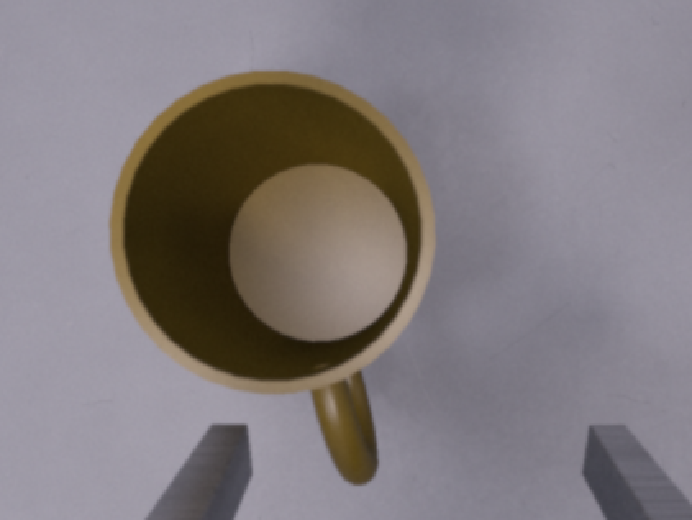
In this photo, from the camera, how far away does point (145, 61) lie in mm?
212

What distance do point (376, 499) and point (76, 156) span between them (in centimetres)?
17.9

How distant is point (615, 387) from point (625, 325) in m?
0.026

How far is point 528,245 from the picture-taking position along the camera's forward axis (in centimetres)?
19.7

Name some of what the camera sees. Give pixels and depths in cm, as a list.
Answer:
- mug [276, 243]: 20.1 cm

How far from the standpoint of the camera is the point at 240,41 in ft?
0.687

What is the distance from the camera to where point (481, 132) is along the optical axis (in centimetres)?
20.1

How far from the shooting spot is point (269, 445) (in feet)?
0.661

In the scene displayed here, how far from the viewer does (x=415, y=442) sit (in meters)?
0.197

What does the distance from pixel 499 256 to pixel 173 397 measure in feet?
0.462

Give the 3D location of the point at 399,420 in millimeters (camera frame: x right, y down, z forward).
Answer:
(22, 65, 198)

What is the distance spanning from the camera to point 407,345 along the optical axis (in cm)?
19.9

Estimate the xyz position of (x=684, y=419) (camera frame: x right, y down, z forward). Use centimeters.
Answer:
(13.8, 6.5, 18.9)

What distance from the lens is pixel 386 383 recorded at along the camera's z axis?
0.199 metres

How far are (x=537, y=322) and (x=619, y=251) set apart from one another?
0.044m
